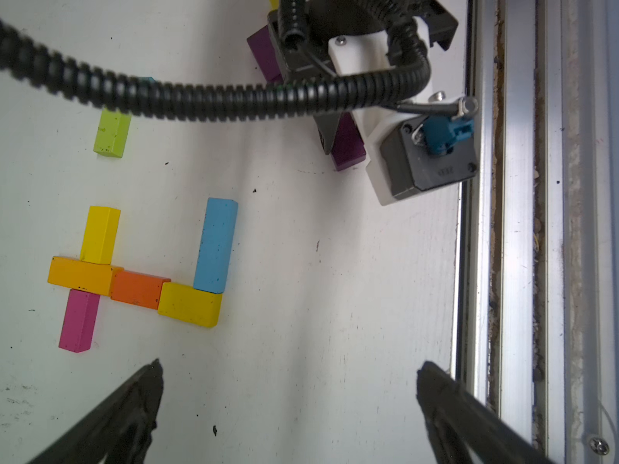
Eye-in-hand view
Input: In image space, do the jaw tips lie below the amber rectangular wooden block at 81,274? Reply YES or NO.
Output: YES
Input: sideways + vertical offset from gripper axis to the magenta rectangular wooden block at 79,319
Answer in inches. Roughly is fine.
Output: 9 inches left, then 5 inches down
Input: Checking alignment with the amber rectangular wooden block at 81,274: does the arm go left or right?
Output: left
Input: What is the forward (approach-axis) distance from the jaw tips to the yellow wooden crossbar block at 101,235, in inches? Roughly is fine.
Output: 8 inches
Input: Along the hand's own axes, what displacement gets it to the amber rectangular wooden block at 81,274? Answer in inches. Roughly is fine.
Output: 9 inches left, then 3 inches down, then 7 inches forward
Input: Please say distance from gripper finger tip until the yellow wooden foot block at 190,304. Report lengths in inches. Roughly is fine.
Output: 7 inches
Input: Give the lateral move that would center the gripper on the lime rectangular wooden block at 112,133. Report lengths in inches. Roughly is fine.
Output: 8 inches left
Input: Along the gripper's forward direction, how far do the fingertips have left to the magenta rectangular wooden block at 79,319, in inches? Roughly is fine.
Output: 6 inches
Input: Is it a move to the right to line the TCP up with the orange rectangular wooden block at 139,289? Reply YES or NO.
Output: NO
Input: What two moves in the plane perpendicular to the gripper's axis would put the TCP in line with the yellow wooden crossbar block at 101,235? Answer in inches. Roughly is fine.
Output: 8 inches left, then 2 inches down
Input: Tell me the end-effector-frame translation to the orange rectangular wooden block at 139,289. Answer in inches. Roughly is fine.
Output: 6 inches left, then 3 inches down, then 6 inches forward
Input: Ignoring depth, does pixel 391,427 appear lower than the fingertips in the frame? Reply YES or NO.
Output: YES
